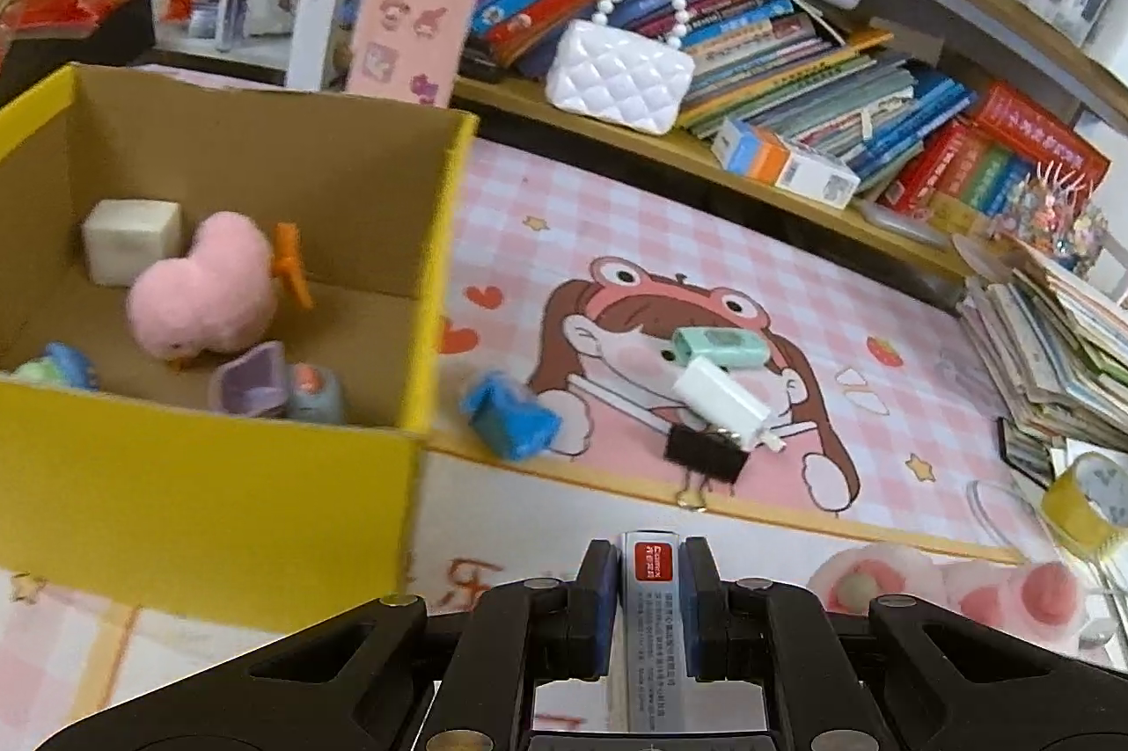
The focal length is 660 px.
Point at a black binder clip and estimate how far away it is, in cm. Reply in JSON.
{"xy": [706, 456], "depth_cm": 34.8}
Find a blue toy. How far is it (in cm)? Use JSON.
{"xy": [510, 419], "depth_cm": 29.6}
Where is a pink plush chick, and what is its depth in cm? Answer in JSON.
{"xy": [203, 285], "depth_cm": 24.6}
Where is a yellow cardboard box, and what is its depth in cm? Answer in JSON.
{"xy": [210, 492], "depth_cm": 14.2}
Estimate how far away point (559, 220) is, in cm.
50.1
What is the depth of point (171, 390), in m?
0.251
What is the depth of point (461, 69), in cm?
55.8
